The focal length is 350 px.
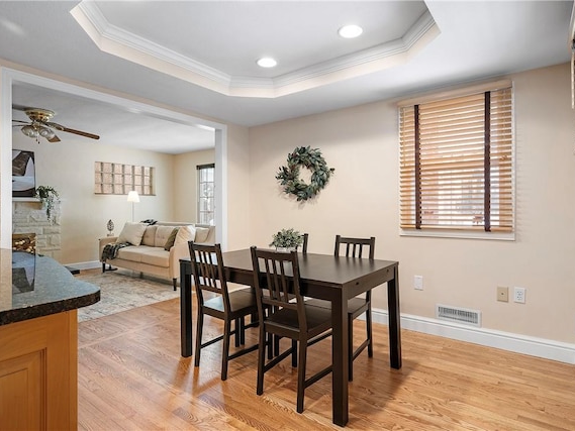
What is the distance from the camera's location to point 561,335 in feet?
8.80

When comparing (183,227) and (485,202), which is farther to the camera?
(183,227)

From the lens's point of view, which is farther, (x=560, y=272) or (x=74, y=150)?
(x=74, y=150)

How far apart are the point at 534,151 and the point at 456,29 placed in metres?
1.25

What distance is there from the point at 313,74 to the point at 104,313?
3.35 m

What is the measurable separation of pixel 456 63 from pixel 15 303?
9.71 feet

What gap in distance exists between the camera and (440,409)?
2.04 metres

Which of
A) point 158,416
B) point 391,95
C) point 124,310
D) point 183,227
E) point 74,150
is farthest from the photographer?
point 74,150

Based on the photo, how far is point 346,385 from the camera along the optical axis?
6.29 feet

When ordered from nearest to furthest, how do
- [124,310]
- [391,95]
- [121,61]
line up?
[121,61] → [391,95] → [124,310]

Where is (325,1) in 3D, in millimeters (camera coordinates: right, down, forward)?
(235, -1312, 2163)

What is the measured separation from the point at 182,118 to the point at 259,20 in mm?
1814

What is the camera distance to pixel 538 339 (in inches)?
109

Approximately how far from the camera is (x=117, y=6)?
2.22 meters

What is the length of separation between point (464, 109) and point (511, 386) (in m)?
2.16

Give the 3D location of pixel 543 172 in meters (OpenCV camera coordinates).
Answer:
(1.98, -0.34, 2.72)

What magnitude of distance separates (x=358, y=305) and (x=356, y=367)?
492 mm

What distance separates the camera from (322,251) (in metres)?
3.97

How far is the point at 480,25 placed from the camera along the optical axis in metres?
2.12

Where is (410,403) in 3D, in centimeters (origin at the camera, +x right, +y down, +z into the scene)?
(74, 112, 211)

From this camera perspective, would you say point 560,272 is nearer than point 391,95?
Yes

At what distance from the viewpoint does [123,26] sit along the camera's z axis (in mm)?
2454

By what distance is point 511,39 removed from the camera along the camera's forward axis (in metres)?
2.30
